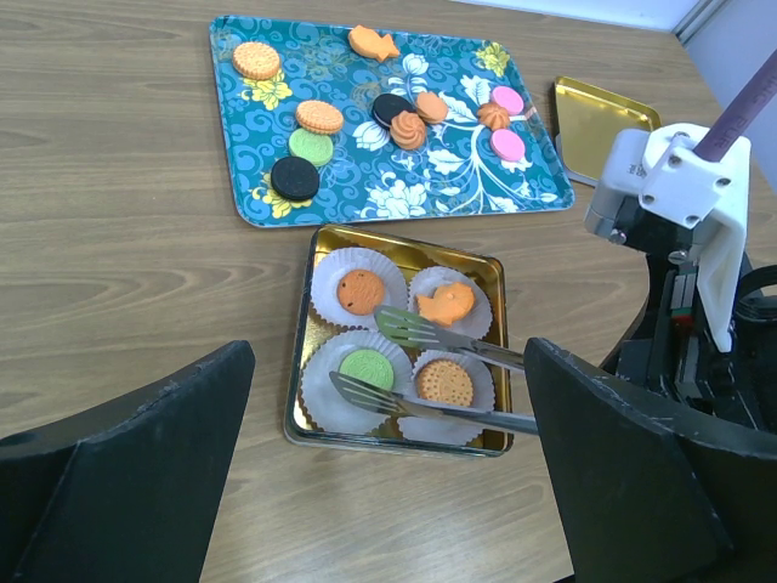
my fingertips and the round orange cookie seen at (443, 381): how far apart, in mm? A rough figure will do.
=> roughly 260 mm
